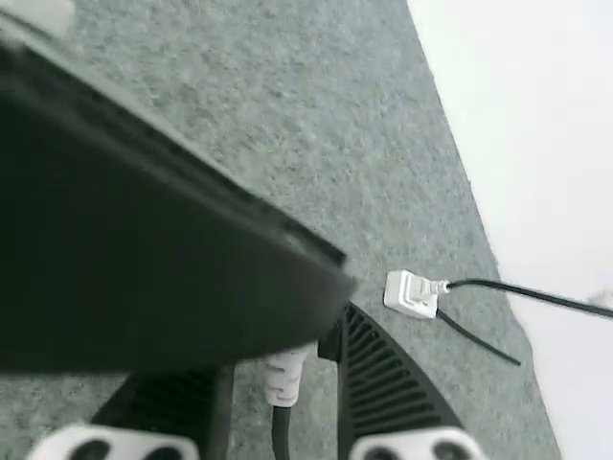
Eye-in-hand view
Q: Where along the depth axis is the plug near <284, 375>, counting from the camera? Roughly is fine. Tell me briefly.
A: 127 mm from the camera.
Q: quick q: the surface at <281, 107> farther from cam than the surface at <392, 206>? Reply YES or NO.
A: NO.
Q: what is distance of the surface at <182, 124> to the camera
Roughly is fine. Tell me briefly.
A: Somewhere near 287 mm.
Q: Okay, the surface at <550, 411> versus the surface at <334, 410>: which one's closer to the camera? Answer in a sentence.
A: The surface at <334, 410> is closer.
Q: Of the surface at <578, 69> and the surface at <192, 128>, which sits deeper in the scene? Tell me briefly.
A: The surface at <578, 69>, by depth.
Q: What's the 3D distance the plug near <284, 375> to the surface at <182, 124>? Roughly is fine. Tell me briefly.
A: About 211 mm, straight-line.
